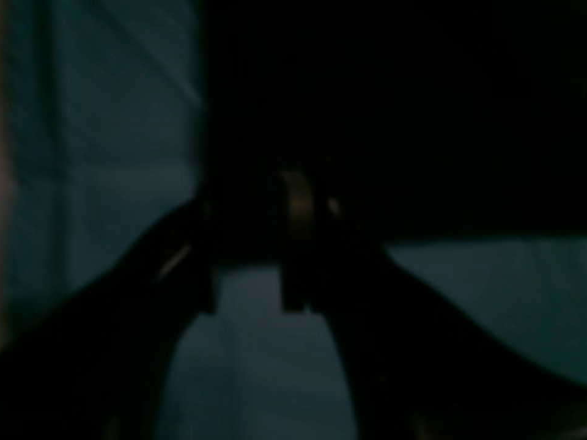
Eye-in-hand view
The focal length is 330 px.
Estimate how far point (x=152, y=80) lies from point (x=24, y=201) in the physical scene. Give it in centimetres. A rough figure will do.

10 cm

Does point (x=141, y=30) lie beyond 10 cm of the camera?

yes

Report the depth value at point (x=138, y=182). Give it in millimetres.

184 mm or so.

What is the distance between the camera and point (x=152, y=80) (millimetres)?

Roughly 189 mm.

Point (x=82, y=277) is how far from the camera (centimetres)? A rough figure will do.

About 18 cm from the camera.

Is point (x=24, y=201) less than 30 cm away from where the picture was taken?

yes

